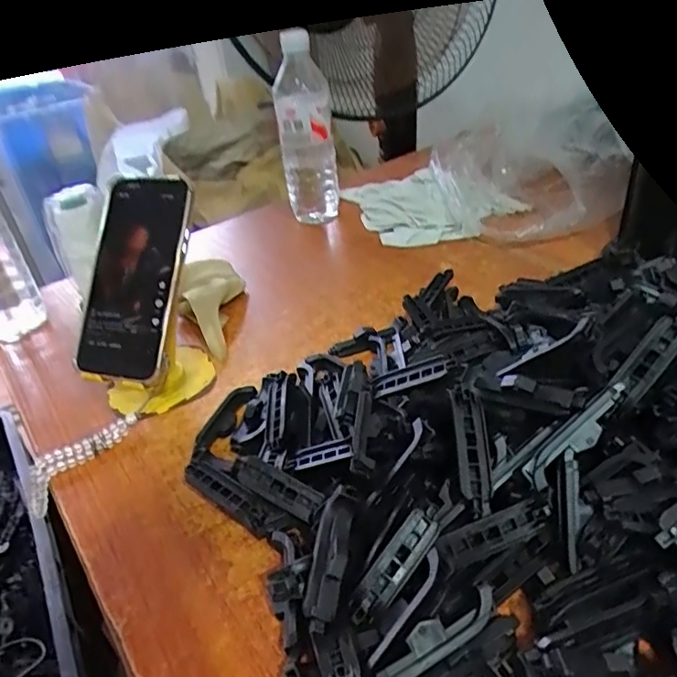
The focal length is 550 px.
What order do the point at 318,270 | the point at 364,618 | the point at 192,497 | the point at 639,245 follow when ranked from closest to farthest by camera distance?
the point at 364,618 < the point at 192,497 < the point at 639,245 < the point at 318,270

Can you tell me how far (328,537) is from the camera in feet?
0.985

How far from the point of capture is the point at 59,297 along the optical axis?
64.0cm

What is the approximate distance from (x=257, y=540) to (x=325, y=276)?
36.8cm

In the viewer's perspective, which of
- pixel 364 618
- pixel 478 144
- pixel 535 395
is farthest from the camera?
pixel 478 144

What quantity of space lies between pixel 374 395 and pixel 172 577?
0.169 meters

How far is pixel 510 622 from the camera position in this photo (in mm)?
284

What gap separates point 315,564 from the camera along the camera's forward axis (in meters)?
0.291

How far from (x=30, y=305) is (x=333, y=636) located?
18.32 inches

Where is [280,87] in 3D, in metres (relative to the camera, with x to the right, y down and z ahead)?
(-0.073, -0.314, 0.683)

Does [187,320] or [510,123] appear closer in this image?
[187,320]

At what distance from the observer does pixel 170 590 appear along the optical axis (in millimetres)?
323

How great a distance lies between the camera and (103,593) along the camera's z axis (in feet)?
1.045

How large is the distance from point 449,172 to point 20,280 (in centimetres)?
52.5

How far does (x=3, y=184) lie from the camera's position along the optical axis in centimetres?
125.6

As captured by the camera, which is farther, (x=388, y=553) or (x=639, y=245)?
(x=639, y=245)

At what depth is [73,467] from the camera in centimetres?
40.6

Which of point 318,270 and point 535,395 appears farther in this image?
point 318,270

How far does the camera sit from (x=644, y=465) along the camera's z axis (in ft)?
0.962

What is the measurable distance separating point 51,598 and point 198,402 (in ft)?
1.232

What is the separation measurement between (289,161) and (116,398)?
0.398 meters

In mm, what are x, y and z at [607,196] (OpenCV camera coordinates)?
(319, -169, 649)

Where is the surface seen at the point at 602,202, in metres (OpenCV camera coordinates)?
(0.313, -0.161, 0.648)
